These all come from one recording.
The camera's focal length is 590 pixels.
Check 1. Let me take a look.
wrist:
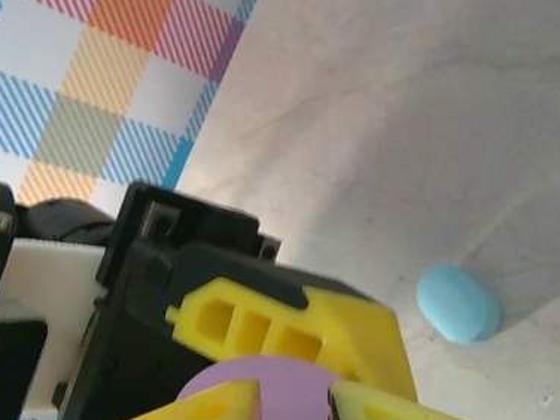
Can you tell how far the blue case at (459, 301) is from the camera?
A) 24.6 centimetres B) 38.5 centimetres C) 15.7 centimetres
B
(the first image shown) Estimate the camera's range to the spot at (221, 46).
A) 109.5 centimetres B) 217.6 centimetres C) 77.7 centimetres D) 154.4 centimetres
C
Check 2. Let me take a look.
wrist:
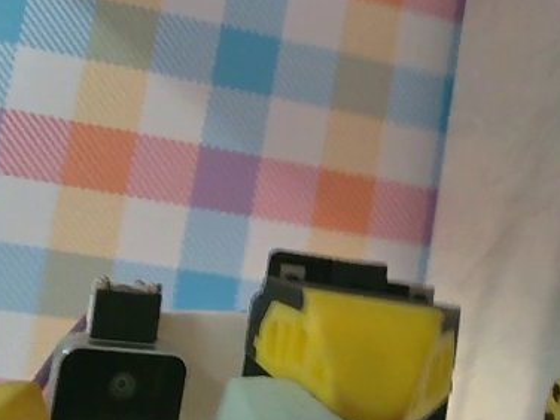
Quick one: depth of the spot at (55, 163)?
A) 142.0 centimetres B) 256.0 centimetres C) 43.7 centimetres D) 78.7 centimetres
D
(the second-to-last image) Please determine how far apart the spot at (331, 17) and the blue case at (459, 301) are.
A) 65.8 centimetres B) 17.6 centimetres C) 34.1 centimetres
C
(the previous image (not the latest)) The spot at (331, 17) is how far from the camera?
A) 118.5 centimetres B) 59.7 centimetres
B
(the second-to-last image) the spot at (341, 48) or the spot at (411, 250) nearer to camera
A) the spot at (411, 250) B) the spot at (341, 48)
A
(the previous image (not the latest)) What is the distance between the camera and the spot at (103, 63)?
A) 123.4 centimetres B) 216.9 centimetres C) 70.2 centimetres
C
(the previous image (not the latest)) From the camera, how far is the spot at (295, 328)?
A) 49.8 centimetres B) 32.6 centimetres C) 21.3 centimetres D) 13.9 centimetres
D
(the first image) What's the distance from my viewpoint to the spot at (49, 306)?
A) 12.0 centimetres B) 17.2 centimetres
B
